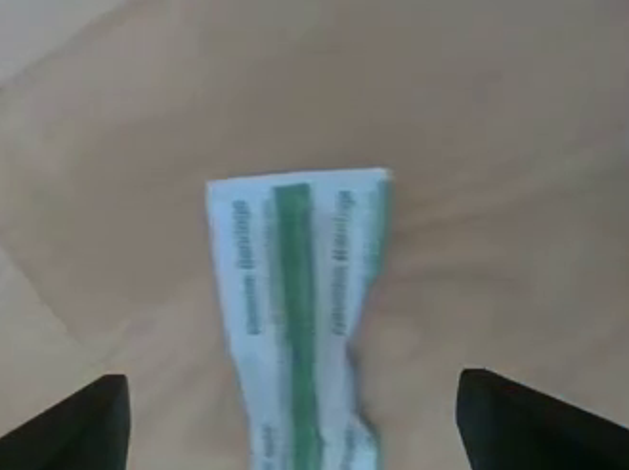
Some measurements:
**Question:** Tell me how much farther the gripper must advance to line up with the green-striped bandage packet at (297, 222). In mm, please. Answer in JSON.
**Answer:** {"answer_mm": 21}

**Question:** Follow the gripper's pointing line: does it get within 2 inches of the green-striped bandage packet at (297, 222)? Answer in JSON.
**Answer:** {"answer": true}

